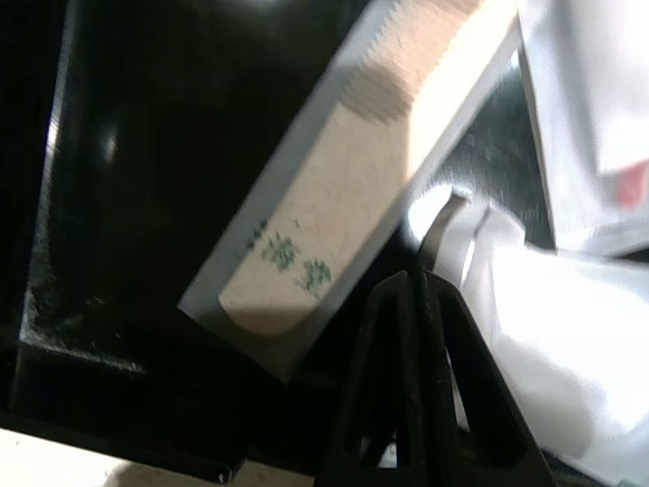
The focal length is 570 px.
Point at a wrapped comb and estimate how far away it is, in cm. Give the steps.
Location: (340, 191)
Edges: (296, 119), (407, 197)
Apparent size = sqrt((407 - 296)^2 + (197 - 119)^2) = 136 px
Physical size ≈ 3.6 cm
Distance from the camera = focal length * physical size / apparent size = 570 * 3.6 / 136 = 15.1 cm
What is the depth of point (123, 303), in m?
0.168
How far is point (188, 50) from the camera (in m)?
0.156
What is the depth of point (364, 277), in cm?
15.9
